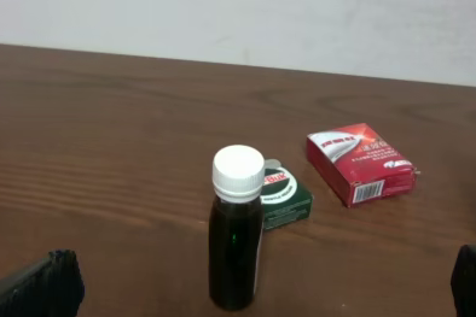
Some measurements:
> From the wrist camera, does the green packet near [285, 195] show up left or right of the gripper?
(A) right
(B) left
A
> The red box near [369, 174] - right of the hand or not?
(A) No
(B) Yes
B
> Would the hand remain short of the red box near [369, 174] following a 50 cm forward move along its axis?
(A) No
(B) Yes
A
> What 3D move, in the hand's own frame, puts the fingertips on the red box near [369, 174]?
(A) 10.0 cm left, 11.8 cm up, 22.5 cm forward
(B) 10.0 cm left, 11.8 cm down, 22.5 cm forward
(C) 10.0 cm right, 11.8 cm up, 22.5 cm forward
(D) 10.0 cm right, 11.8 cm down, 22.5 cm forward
D
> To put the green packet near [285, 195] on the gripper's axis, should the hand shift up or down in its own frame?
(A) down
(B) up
A
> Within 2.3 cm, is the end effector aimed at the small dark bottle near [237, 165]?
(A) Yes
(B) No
B
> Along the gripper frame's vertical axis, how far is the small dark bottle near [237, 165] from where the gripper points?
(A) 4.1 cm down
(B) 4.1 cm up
A
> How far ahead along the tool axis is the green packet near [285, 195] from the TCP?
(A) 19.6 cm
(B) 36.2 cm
A
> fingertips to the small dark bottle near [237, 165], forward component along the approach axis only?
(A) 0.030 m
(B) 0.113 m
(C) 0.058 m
B
